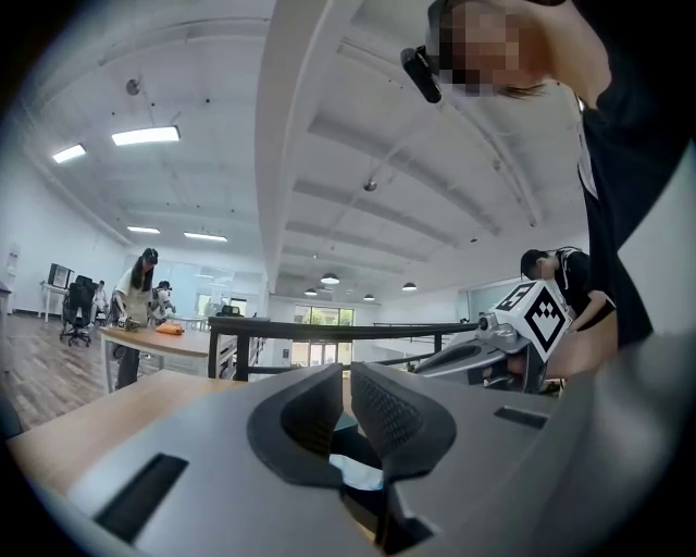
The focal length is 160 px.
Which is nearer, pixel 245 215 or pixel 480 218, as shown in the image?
pixel 480 218

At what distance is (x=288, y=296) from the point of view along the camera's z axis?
6183 millimetres

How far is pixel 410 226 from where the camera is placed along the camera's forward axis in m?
4.358

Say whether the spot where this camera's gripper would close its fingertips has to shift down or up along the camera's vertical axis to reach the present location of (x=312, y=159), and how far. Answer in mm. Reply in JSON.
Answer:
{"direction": "up", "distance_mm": 2242}

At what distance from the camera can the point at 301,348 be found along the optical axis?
20.105 ft

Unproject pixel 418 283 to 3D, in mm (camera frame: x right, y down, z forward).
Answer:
(2950, 209, 6404)

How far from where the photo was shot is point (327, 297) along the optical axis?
21.324 ft

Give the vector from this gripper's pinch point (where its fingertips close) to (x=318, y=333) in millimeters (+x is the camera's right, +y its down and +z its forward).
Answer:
(-159, 245, 745)

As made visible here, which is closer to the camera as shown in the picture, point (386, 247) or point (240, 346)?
point (240, 346)

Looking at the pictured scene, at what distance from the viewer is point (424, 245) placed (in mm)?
5614

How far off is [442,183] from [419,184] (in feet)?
1.587

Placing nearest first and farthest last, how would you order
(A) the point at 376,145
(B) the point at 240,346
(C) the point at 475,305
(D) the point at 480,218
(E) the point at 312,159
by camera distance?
1. (B) the point at 240,346
2. (A) the point at 376,145
3. (E) the point at 312,159
4. (D) the point at 480,218
5. (C) the point at 475,305

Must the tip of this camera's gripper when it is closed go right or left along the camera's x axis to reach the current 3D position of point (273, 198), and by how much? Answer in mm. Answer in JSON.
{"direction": "left", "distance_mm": 755}

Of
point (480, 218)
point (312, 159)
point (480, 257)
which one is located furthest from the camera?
point (480, 257)

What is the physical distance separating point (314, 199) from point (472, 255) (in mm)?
5418

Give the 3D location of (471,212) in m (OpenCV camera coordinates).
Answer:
(3.083, -1.618, 3.311)

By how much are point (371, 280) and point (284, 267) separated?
3548mm

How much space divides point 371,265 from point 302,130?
16.634 feet

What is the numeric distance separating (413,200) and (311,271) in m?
4.523

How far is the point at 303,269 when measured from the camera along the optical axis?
6440 mm

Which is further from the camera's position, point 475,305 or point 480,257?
point 475,305

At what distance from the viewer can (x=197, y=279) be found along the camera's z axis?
13.548 feet

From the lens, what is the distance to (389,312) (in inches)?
257.31

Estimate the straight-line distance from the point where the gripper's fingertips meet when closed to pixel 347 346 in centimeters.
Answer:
662.0

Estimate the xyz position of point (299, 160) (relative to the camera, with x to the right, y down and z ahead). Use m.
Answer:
(-0.859, -2.187, 2.604)

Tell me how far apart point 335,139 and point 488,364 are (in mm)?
2898

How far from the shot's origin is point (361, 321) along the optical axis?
637.6 centimetres
